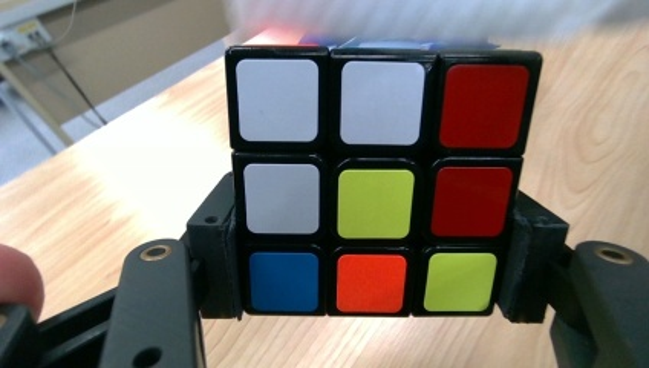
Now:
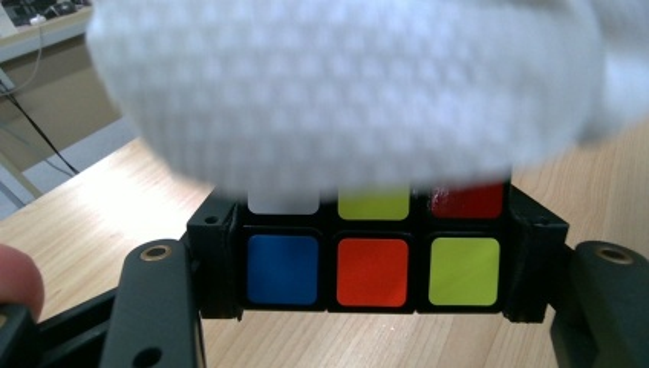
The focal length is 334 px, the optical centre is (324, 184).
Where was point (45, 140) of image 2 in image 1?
[80, 95]
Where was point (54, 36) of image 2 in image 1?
out of view
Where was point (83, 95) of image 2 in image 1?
[116, 51]
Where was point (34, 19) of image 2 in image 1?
out of view
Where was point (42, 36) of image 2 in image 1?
out of view
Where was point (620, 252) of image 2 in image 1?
on the gripper
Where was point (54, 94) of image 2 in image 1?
[89, 48]
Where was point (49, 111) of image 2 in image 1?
[84, 65]
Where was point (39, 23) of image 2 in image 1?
out of view
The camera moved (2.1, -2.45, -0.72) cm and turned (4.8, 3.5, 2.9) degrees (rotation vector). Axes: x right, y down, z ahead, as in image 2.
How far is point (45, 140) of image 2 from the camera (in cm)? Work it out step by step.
Match in image 1: (80, 95)
Lens distortion: small
With the camera's turn undone = (80, 95) rotated by (-4.8, -3.5, -2.9) degrees = (48, 134)
Parallax in y = 134 - 140 = -6 px, too small to triangulate
Estimated depth ≈ 124.1 cm
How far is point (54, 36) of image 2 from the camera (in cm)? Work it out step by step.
Match in image 1: out of view, so can't triangulate
Estimated depth ≈ 118.0 cm
